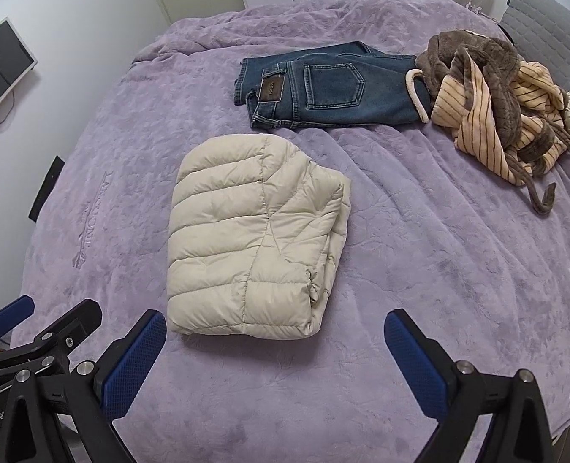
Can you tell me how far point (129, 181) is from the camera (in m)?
0.53

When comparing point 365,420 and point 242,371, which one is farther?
point 242,371

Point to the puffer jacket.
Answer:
[252,242]

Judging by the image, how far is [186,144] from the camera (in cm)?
55.3

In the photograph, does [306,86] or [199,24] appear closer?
[306,86]

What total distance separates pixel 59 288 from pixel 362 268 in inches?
25.75

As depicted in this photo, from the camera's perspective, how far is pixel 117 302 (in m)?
0.40

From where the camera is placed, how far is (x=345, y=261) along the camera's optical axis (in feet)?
1.18

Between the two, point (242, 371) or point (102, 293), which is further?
point (102, 293)

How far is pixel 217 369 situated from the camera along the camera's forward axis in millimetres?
317

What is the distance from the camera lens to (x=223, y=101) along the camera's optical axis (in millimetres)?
614

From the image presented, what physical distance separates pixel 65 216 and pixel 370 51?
0.95 m

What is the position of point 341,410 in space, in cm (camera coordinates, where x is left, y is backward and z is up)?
(-7.3, -26.4, -22.3)

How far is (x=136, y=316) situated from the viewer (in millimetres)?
384

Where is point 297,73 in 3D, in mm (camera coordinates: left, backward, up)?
(-32, -522, 365)

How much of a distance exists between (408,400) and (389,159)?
0.39m

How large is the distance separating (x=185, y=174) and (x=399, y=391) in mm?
448

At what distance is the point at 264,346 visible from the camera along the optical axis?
0.33 metres
